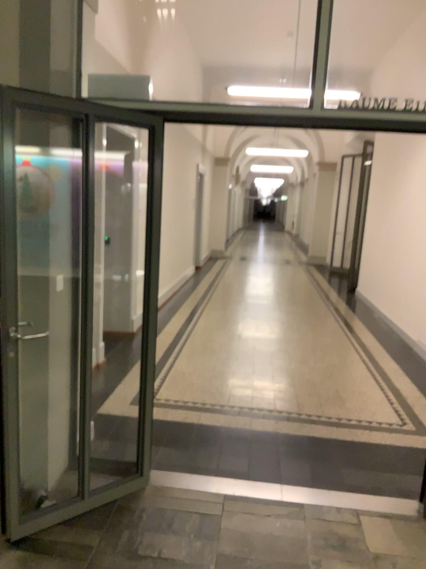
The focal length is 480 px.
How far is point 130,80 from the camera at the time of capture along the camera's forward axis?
2797 millimetres

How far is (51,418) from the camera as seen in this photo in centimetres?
267

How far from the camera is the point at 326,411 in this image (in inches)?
156

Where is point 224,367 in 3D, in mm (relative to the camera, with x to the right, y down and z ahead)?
(120, 885, 4777)

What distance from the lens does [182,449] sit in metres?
3.23

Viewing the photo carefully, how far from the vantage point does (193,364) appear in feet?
15.7

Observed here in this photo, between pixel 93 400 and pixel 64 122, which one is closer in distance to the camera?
pixel 64 122

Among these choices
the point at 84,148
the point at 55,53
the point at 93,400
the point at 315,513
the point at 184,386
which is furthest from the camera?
the point at 184,386

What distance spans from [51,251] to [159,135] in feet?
2.72

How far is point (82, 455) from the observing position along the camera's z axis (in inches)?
98.9

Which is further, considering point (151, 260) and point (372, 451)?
point (372, 451)

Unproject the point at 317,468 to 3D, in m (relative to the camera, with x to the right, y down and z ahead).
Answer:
(0.68, 1.23, 3.08)

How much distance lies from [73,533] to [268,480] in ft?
3.84

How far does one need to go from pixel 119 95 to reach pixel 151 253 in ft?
2.94

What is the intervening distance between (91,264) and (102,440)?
144 cm

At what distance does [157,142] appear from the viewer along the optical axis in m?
2.48

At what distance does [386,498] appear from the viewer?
2.80m

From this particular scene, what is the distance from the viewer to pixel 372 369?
4898mm

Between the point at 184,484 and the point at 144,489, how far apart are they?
24 cm

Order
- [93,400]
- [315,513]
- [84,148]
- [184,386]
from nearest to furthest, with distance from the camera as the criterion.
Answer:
[84,148], [315,513], [93,400], [184,386]

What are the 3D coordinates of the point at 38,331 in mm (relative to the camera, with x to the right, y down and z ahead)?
(-911, 276, 2492)

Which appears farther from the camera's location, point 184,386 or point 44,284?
point 184,386

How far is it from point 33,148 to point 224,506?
6.99ft
